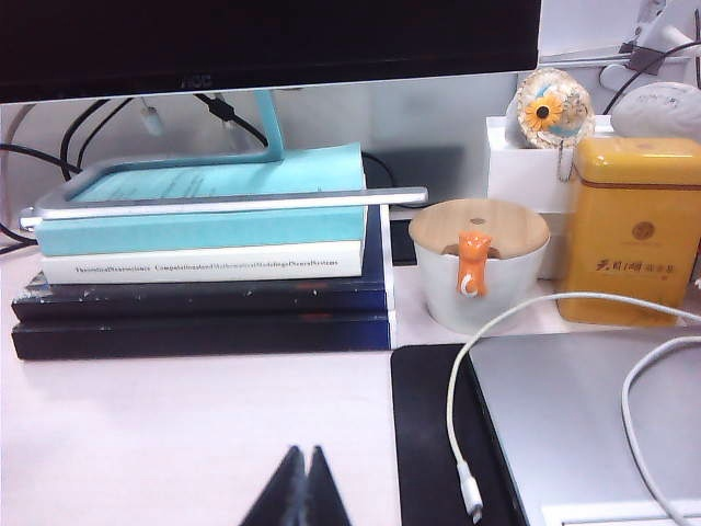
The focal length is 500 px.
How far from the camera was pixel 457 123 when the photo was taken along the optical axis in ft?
1.855

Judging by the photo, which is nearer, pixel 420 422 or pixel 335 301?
pixel 420 422

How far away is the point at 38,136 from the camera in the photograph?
559 mm

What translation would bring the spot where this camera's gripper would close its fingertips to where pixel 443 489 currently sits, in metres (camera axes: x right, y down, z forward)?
(0.055, 0.085, 0.173)

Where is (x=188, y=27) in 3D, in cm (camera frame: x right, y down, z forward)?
(-12.4, -17.3, 37.1)

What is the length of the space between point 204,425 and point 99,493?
0.067 metres

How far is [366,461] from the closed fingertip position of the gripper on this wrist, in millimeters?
211

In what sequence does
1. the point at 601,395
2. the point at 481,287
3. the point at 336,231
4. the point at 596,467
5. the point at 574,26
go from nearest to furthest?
1. the point at 596,467
2. the point at 601,395
3. the point at 481,287
4. the point at 336,231
5. the point at 574,26

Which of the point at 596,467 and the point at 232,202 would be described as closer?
the point at 596,467

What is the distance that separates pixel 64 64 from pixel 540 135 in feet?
1.221

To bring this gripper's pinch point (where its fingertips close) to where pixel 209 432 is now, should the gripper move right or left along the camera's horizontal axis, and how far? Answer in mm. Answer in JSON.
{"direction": "left", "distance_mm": 84}

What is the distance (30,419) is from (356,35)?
35.3cm

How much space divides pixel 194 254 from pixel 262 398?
0.402 feet

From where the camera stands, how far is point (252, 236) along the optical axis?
1.260 feet

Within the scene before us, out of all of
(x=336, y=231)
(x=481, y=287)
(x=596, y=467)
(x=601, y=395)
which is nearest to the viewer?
(x=596, y=467)

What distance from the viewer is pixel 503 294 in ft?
1.189

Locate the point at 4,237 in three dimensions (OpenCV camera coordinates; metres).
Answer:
(-0.424, -0.029, 0.602)

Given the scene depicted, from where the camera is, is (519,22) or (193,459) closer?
(193,459)

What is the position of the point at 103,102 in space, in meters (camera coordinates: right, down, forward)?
(-0.265, -0.166, 0.524)

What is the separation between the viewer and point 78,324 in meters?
0.380

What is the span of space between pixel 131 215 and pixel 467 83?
14.57 inches

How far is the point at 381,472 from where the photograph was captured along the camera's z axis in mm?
284

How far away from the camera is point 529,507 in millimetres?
235

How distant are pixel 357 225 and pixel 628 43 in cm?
39.3

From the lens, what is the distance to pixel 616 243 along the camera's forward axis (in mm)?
359

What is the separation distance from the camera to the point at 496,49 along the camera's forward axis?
386 mm

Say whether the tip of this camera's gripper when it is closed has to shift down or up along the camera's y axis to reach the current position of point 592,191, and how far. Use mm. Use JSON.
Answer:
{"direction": "up", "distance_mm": 86}
